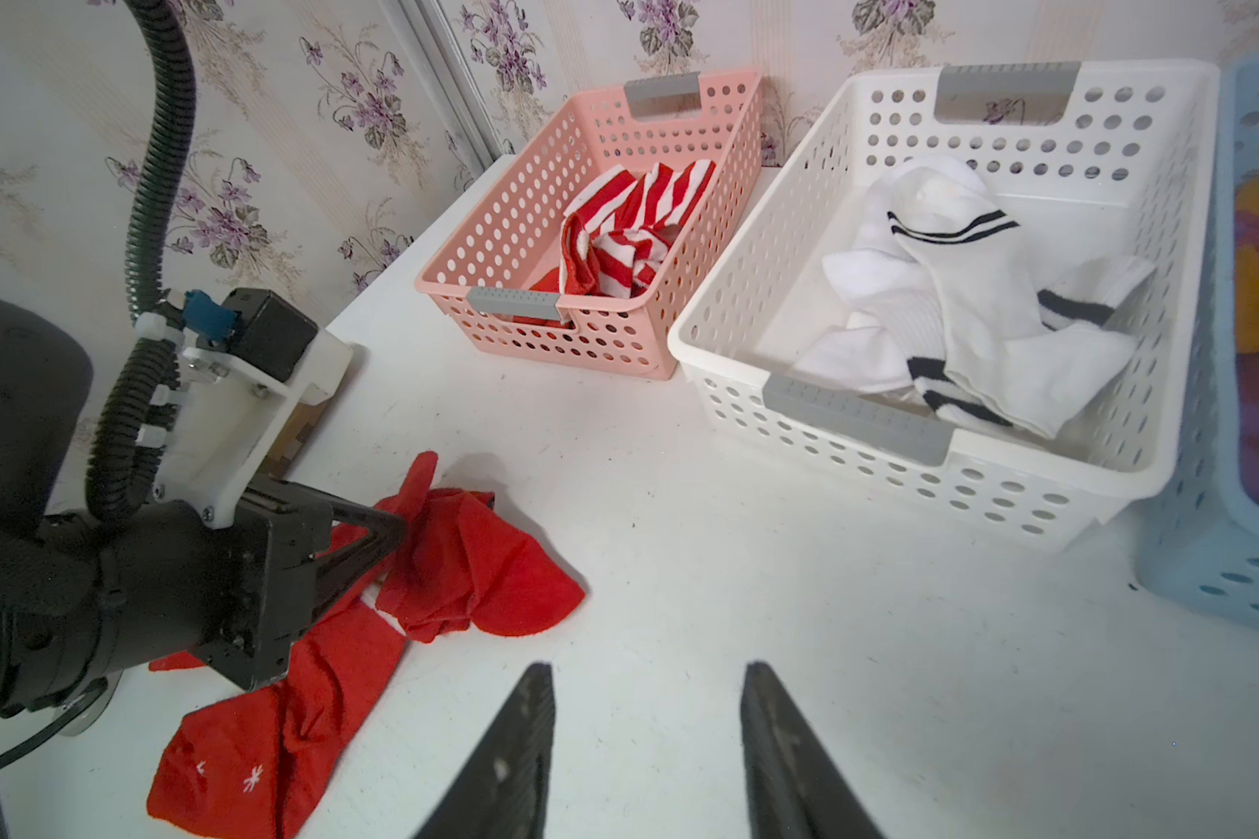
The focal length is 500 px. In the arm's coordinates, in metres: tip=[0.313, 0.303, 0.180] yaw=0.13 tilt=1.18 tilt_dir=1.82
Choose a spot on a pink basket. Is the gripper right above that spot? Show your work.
Pink basket: pixel (498, 254)
Where the gripper would land: (749, 784)
Offset right in the image ~ -0.174 m
Offset up in the image ~ 0.374 m
Image right, in the arm's axes = (cos(yaw), sin(yaw)) = (cos(0.13), sin(0.13)) = (0.992, 0.130)
Image up, in the arm's axes = (-sin(yaw), cos(yaw)) = (-0.130, 0.992)
Move = offset right * image right + offset up * image up = -0.174 * (0.992, 0.130) + 0.374 * (-0.130, 0.992) = (-0.221, 0.348) m
New position = tip + move = (0.313, 0.303) + (-0.221, 0.348) = (0.092, 0.651) m
Distance to move = sqrt((-0.221)**2 + 0.348**2) = 0.412 m
Lined up (within 0.02 m)? 0.412 >= 0.02, so no
